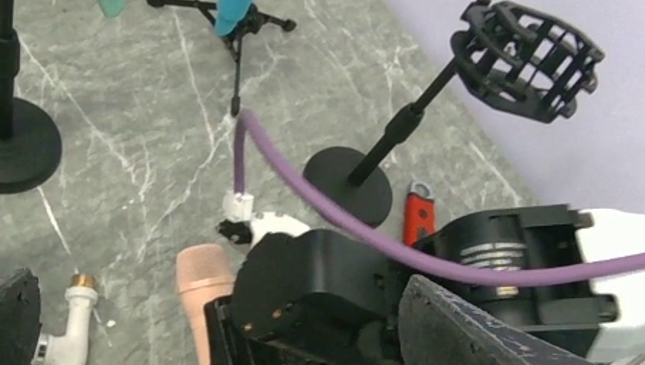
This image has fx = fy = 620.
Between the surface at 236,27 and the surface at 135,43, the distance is 4.8 inches.
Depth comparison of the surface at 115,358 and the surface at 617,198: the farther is the surface at 617,198.
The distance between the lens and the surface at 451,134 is 34.0 inches.
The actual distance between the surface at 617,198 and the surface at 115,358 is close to 25.6 inches.
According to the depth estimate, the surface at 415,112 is 24.1 inches from the camera.
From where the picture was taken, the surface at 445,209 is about 30.5 inches away.
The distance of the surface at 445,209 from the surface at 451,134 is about 5.3 inches.
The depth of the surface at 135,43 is 28.1 inches.
